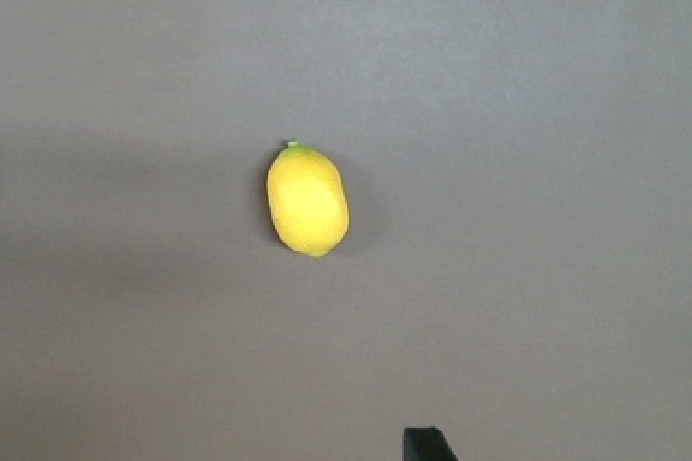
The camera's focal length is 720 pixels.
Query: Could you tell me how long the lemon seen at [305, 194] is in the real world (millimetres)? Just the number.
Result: 93
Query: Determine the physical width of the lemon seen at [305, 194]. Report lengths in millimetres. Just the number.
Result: 56
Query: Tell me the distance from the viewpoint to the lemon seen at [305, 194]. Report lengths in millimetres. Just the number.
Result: 532
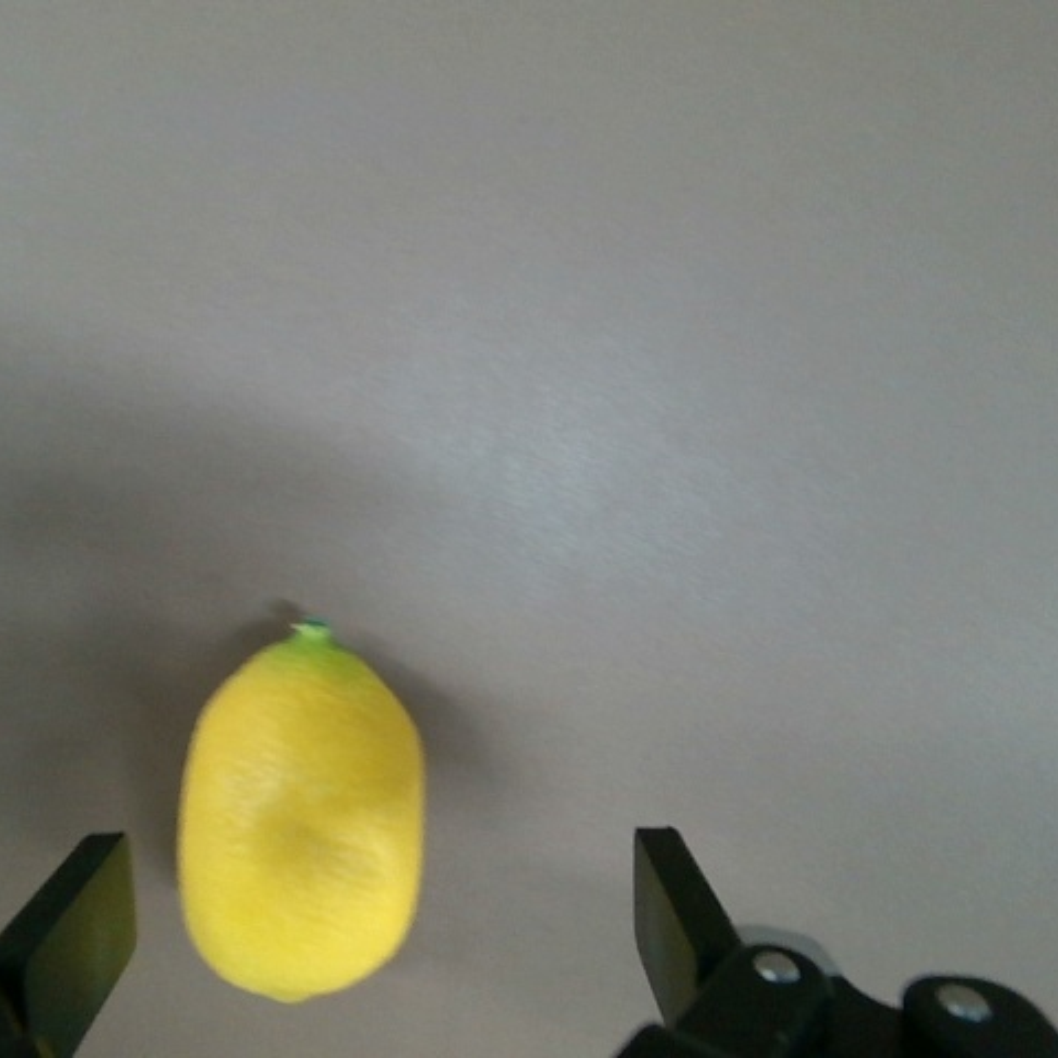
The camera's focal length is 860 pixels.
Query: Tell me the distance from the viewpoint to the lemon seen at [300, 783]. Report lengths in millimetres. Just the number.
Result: 182
